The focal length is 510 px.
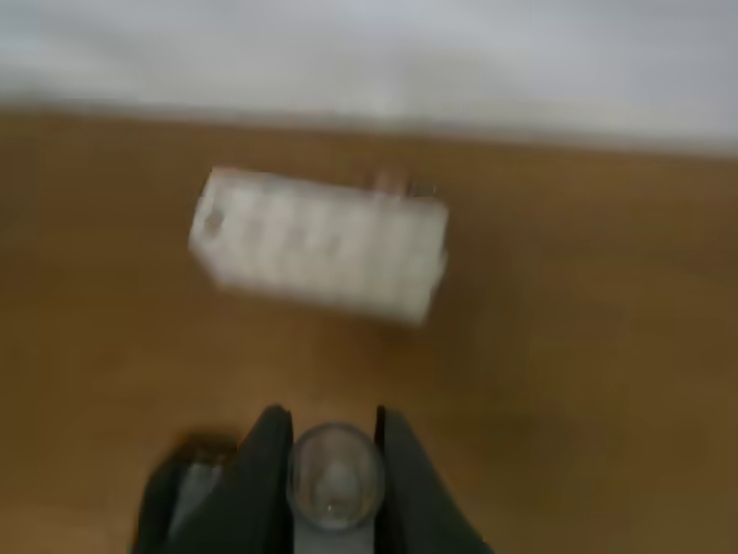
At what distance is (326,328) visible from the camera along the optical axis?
42.0cm

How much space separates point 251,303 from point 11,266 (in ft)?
0.758

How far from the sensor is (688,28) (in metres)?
0.386

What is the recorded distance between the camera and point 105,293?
16.93 inches

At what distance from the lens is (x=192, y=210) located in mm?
464

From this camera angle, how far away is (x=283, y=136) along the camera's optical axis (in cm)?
49.6

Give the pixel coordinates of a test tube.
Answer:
[335,473]

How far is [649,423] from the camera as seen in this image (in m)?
0.394

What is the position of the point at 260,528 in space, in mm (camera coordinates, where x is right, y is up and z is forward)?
(-14, -33, 65)

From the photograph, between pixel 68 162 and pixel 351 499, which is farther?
pixel 68 162

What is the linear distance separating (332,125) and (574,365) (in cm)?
31.0

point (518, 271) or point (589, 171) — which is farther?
point (589, 171)

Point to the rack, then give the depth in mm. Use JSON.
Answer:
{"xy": [322, 245], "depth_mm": 352}

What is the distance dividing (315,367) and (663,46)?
36.7cm

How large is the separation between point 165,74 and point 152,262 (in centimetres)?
18.0

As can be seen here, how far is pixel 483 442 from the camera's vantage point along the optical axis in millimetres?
386

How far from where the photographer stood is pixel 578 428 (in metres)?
0.392

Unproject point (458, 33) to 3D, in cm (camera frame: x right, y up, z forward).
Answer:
(7.0, 19.2, 40.3)

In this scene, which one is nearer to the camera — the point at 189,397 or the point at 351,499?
the point at 351,499
